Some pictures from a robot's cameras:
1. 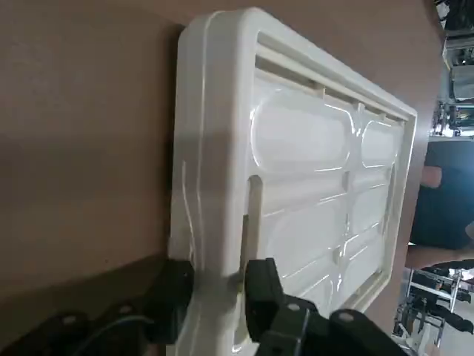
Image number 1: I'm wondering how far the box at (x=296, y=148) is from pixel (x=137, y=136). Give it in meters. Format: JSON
{"value_m": 0.120}
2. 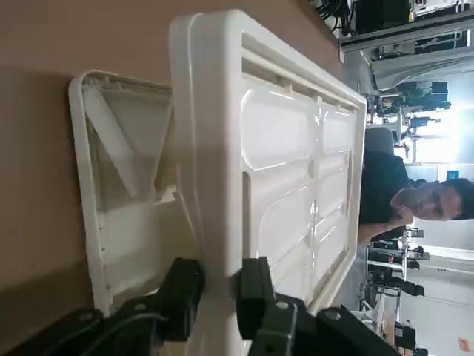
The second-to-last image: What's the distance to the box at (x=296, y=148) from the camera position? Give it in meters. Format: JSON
{"value_m": 0.220}
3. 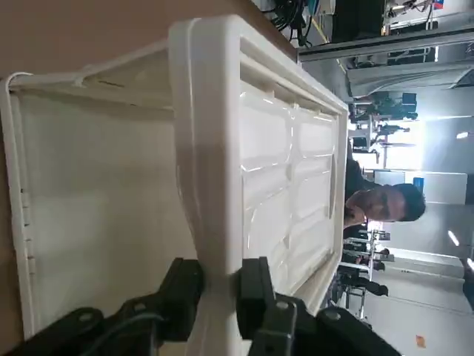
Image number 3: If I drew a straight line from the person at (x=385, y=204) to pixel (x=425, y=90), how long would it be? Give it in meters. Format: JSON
{"value_m": 6.065}
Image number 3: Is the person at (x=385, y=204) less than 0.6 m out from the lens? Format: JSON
{"value": false}
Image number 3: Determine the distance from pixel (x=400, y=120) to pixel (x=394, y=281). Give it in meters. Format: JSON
{"value_m": 3.555}
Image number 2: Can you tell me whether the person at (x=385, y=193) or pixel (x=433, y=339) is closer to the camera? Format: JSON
{"value": "person at (x=385, y=193)"}
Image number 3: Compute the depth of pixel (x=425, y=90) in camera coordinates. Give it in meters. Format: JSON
{"value_m": 5.951}
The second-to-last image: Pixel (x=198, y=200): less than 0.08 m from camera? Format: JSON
{"value": false}
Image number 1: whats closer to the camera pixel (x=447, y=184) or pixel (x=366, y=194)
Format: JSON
{"value": "pixel (x=366, y=194)"}
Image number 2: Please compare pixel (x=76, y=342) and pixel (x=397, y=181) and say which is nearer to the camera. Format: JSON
{"value": "pixel (x=76, y=342)"}
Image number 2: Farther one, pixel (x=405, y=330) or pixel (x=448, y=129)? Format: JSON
{"value": "pixel (x=448, y=129)"}
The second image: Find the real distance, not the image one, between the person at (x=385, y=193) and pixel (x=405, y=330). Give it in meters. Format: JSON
{"value_m": 1.972}
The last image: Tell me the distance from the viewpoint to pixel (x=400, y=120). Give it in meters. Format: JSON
{"value_m": 6.183}
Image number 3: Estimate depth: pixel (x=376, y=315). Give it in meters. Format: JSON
{"value_m": 6.010}
